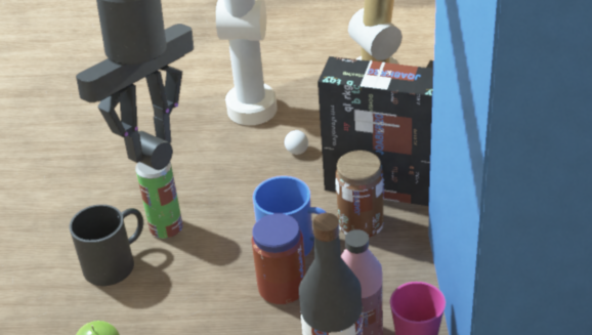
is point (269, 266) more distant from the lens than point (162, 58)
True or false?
True
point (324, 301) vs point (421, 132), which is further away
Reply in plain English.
It would be point (421, 132).
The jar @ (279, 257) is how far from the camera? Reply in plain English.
Roughly 1.40 meters.
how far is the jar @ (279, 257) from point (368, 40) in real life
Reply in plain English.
The distance is about 0.51 meters.
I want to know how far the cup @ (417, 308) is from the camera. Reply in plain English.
It's about 1.38 meters away.
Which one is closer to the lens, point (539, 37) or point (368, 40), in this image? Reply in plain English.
Point (539, 37), I think.
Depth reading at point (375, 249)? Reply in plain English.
I'd estimate 1.54 meters.
